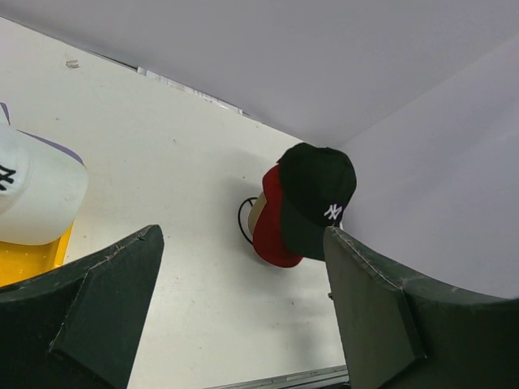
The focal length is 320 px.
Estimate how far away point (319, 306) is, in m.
0.839
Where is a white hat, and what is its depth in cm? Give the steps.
Position in the image: (44, 177)
Edge pixels: (44, 139), (44, 243)
Apparent size = 243 - 139 = 104 px
Real size: about 16.0 cm
Depth = focal length * real size / apparent size = 320 * 16.0 / 104 = 49.2 cm
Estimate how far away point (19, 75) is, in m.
0.607
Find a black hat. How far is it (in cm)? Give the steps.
Position in the image: (318, 178)
Edge pixels: (301, 255), (322, 148)
Apparent size = sqrt((322 - 301)^2 + (255 - 148)^2) = 109 px
Real size: about 23.2 cm
Depth = focal length * real size / apparent size = 320 * 23.2 / 109 = 68.1 cm
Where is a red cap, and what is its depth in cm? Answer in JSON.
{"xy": [268, 241], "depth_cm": 68.8}
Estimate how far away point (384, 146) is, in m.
1.042
